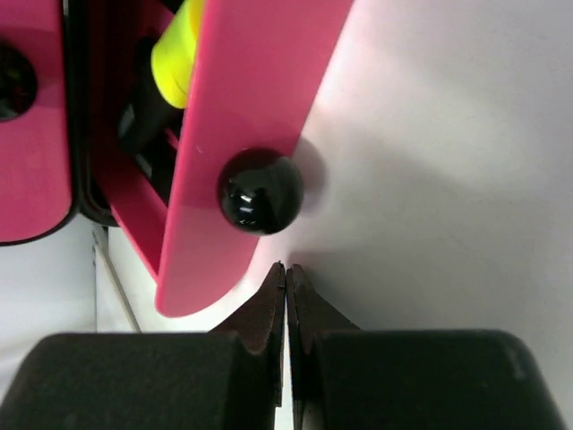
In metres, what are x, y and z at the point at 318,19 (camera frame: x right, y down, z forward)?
(0.007, -0.059, 0.104)

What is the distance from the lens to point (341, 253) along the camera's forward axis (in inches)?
5.11

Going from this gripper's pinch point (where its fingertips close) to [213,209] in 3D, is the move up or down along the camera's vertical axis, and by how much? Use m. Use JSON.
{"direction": "up", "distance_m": 0.025}

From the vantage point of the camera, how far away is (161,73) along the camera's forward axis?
0.130 m

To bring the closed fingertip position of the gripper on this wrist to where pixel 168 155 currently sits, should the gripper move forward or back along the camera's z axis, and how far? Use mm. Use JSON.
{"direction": "forward", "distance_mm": 42}

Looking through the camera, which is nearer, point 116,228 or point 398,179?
point 398,179

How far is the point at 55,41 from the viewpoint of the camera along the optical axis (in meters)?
0.135

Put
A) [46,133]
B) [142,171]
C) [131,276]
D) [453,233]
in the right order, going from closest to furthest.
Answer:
1. [453,233]
2. [46,133]
3. [142,171]
4. [131,276]

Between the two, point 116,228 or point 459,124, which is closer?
point 459,124

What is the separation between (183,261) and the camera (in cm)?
14.4

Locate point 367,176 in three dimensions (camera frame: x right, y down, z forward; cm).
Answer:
(2.4, -1.4, 11.5)

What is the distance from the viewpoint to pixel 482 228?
8.9 centimetres

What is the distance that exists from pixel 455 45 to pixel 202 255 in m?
0.117

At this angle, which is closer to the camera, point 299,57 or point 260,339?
point 260,339

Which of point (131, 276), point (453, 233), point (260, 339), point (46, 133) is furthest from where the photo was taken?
point (131, 276)

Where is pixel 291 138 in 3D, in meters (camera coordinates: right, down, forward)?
(-0.001, -0.031, 0.134)

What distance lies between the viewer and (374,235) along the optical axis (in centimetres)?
11.6

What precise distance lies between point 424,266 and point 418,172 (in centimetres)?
2.8

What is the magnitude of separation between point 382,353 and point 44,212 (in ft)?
0.655

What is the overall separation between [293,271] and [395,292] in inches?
1.47

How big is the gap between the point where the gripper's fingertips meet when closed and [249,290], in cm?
4.7

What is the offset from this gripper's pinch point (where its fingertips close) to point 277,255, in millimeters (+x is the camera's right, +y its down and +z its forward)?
(-5, -5, 14)

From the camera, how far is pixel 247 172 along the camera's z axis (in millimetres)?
113

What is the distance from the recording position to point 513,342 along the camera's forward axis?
0.035m

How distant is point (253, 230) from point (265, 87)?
0.046 meters

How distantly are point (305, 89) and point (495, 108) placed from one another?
0.199 feet

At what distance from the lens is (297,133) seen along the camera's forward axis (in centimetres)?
13.4
